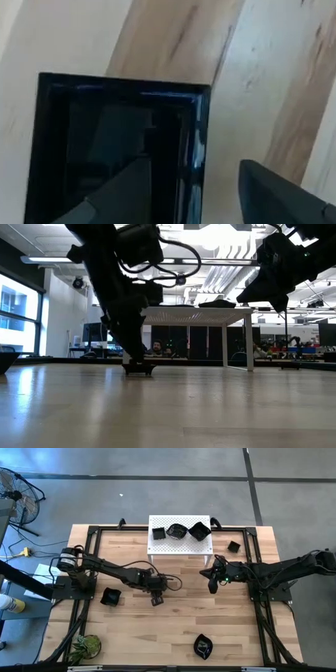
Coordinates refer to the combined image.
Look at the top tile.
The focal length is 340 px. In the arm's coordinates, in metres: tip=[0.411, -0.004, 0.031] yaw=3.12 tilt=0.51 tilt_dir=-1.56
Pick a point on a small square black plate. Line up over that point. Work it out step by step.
Small square black plate: at (74, 141)
Going straight down, the gripper lands at: (200, 176)
Gap right in the image ≈ -0.044 m
Gap up in the image ≈ 0.012 m
Image right, in the arm's axes = (cos(yaw), sin(yaw)) = (cos(3.12), sin(3.12)) = (-1.000, 0.022)
Image up, in the arm's axes = (-sin(yaw), cos(yaw)) = (-0.022, -1.000)
Move = gap right * image right + gap up * image up = -0.044 * (-1.000, 0.022) + 0.012 * (-0.022, -1.000) = (0.044, -0.013) m
Target = tip + move = (0.411, -0.004) + (0.044, -0.013) = (0.455, -0.017) m
Distance to move = sqrt(0.044^2 + (-0.013)^2) = 0.046 m
Already lined up (within 0.02 m)? 0.046 >= 0.02, so no
